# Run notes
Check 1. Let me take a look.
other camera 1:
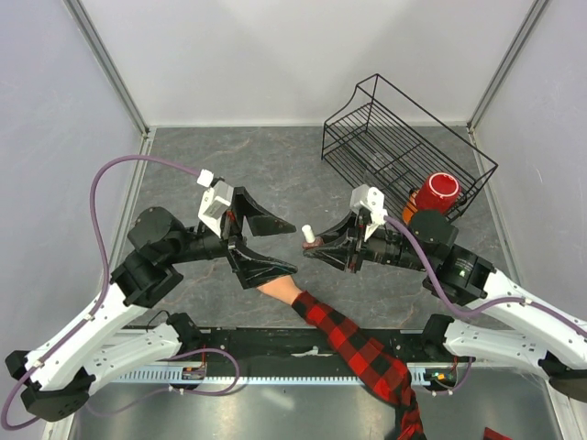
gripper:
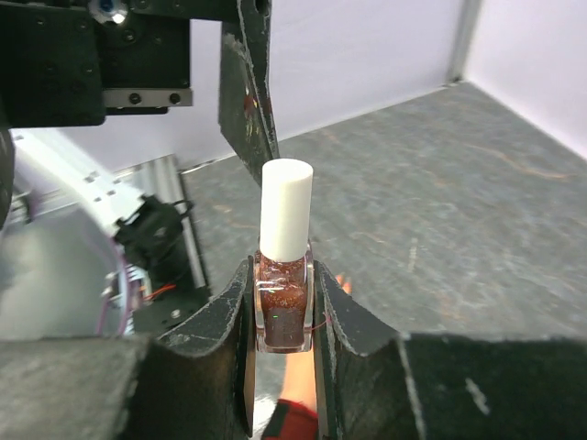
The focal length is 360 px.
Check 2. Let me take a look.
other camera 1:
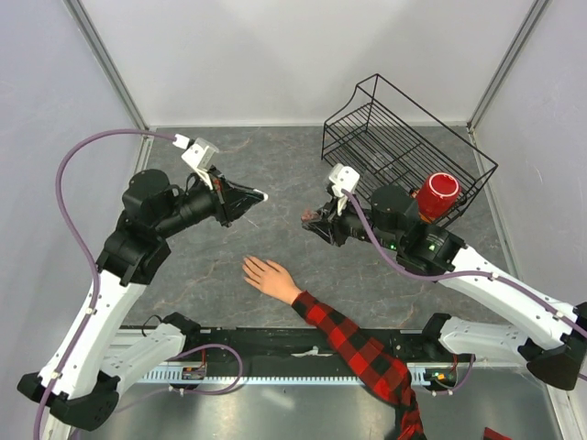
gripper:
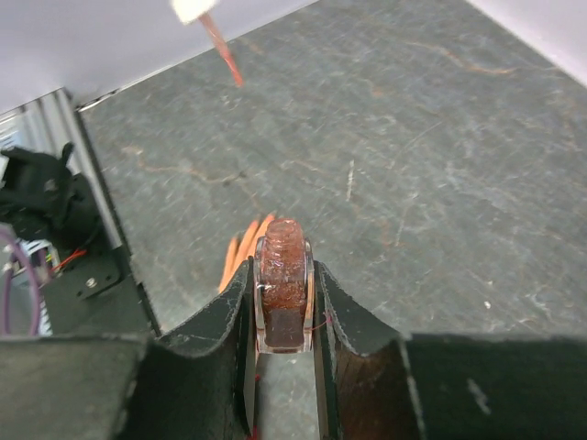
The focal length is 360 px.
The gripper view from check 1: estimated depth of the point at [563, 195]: 60 cm
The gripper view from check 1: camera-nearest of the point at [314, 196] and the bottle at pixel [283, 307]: the bottle at pixel [283, 307]
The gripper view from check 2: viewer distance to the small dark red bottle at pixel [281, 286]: 11 cm
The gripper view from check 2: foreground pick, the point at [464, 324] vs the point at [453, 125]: the point at [464, 324]
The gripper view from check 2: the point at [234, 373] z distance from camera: 8 cm
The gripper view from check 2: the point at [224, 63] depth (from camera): 64 cm
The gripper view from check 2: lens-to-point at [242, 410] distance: 9 cm
